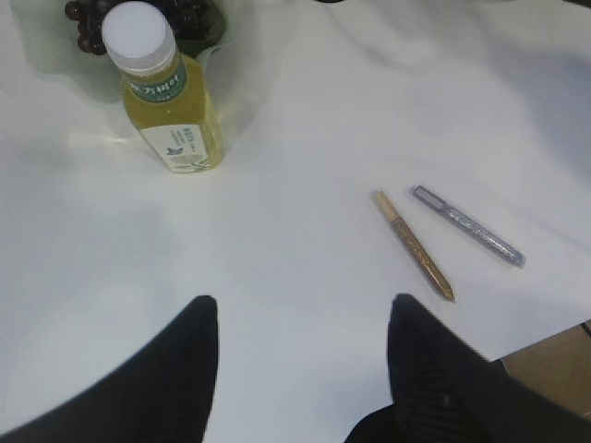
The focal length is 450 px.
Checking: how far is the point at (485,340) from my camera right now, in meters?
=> ~0.445 m
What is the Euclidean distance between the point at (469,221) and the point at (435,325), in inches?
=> ~15.3 in
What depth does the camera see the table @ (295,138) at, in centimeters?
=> ~47.7 cm
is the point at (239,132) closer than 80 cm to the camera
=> yes
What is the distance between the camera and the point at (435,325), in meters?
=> ~0.101 m
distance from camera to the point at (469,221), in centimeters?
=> ~46.2 cm
